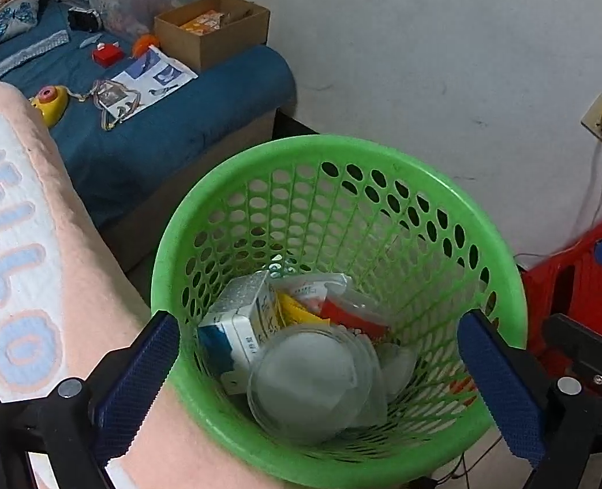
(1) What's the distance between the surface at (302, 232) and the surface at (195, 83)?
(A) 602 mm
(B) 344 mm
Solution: A
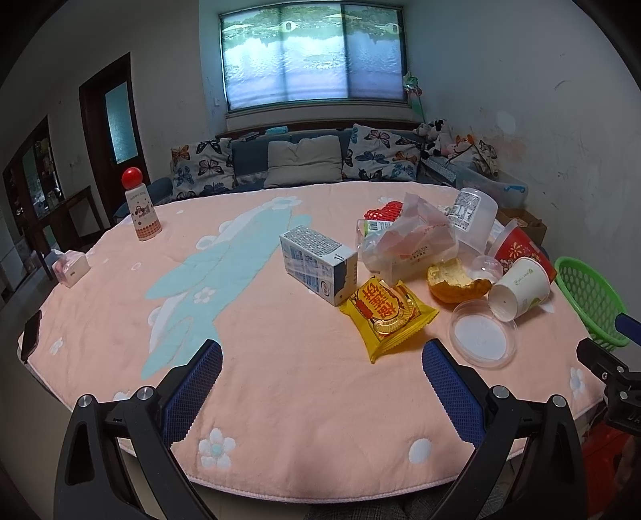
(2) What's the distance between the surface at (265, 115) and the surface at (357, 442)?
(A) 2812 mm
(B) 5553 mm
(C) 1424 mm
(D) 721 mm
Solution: A
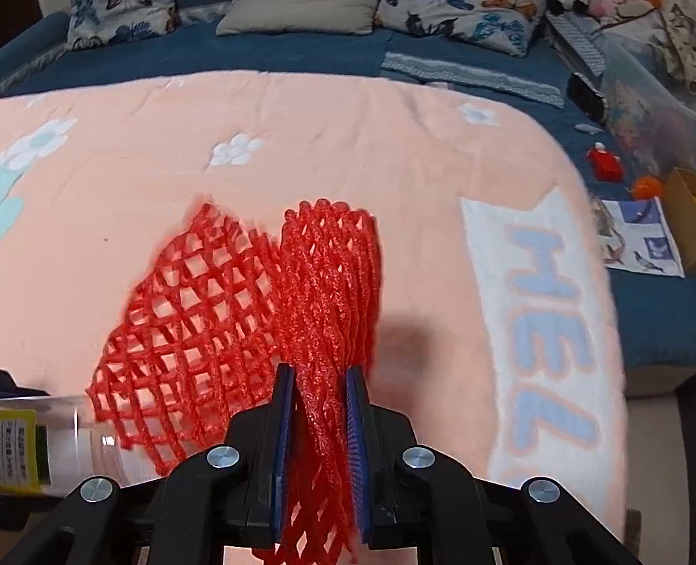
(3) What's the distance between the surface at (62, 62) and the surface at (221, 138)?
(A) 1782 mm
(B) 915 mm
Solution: A
